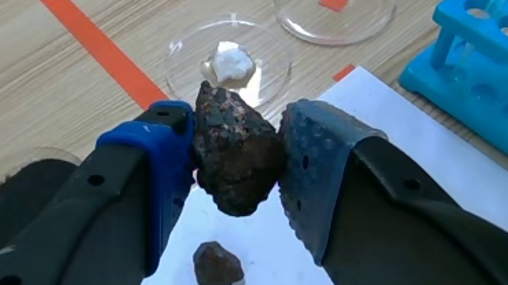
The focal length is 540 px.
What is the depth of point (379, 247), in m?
0.103
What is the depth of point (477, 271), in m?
0.077
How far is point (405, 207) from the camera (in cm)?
9.4
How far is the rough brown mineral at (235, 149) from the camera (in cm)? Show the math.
Real size: about 2.3 cm
Endpoints: (194, 149), (282, 149)
Size in the image = 282 - 194 = 88 px
Distance from the camera = focal length * real size / size in the image = 540 * 2.3 / 88 = 14.1 cm
